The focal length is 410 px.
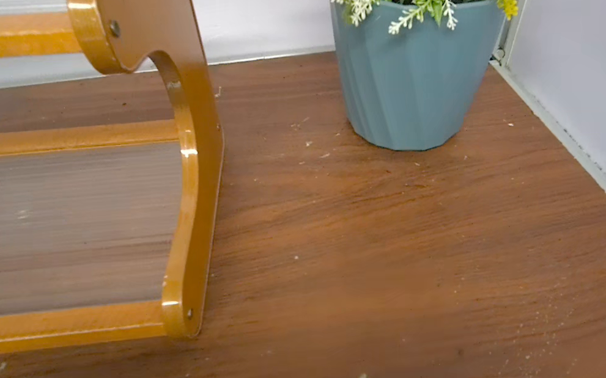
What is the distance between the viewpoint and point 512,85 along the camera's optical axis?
44.1 cm

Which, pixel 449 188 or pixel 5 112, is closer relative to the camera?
pixel 449 188

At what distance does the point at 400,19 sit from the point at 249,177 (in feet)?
0.542

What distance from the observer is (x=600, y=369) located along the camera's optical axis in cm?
21.9

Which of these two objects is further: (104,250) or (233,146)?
(233,146)

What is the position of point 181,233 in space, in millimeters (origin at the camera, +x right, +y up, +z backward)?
(-73, -26, -256)

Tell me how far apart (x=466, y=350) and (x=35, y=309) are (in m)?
0.265

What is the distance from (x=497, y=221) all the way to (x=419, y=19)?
0.492 ft

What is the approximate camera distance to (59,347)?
0.247 metres

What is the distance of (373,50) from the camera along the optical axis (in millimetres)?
300

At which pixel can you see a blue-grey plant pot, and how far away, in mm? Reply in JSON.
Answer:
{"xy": [411, 79], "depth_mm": 303}

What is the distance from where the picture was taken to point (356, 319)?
25.2 cm

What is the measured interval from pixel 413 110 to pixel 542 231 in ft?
0.420

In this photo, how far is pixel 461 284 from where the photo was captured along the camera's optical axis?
266 mm

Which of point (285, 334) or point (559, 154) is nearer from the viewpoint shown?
point (285, 334)

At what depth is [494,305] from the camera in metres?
0.253

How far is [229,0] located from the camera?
453mm

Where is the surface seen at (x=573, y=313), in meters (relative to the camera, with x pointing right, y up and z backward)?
(0.170, -0.073, -0.245)
